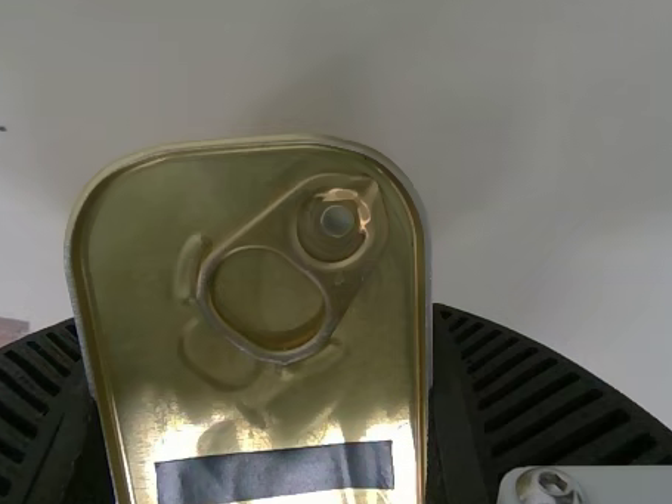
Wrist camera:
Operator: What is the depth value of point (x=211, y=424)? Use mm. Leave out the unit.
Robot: 91
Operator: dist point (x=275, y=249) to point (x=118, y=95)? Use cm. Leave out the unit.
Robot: 9.5
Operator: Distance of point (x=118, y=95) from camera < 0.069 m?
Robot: no
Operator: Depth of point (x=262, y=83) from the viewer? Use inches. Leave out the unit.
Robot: 6.2
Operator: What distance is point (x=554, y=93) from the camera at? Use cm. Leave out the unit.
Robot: 16.2
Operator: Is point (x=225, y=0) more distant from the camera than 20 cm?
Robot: no
